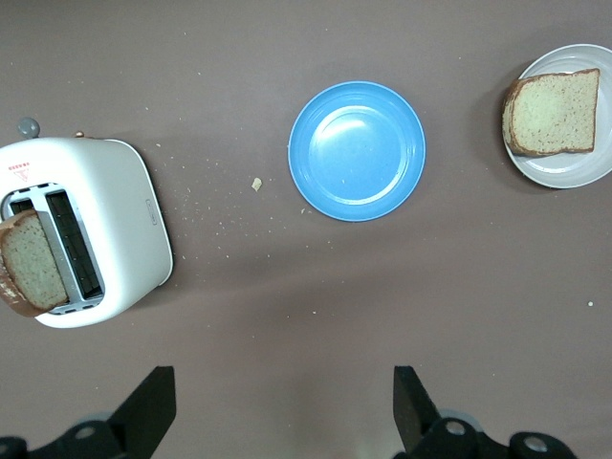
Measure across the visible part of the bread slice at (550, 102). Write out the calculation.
Actual span: about 10.9 cm
Edge pixels: (549, 73), (554, 153)
Apparent span = sqrt((554 - 549)^2 + (153 - 73)^2) = 80 px
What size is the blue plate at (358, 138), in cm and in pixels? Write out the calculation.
Actual span: about 19.8 cm
Edge pixels: (307, 200), (405, 102)
Apparent span = sqrt((405 - 307)^2 + (200 - 102)^2) = 139 px
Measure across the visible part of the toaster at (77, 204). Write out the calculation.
Actual span: about 21.3 cm
Edge pixels: (57, 138), (112, 317)
Apparent span = sqrt((112 - 57)^2 + (317 - 138)^2) = 187 px
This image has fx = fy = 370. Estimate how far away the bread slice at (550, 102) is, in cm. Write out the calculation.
Distance = focal length * actual span / apparent span = 370 * 10.9 / 80 = 50.4 cm
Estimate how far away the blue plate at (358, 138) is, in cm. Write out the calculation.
Distance = focal length * actual span / apparent span = 370 * 19.8 / 139 = 52.7 cm
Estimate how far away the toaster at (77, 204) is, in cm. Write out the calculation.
Distance = focal length * actual span / apparent span = 370 * 21.3 / 187 = 42.1 cm
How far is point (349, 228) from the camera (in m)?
0.581
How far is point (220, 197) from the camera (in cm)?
57.1
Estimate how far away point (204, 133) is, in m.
0.553
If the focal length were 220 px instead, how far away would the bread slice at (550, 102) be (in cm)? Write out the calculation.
Distance = focal length * actual span / apparent span = 220 * 10.9 / 80 = 30.0 cm
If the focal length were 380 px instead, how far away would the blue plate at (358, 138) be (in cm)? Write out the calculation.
Distance = focal length * actual span / apparent span = 380 * 19.8 / 139 = 54.1 cm
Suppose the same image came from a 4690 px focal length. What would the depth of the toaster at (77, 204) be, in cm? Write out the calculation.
Distance = focal length * actual span / apparent span = 4690 * 21.3 / 187 = 534.2 cm
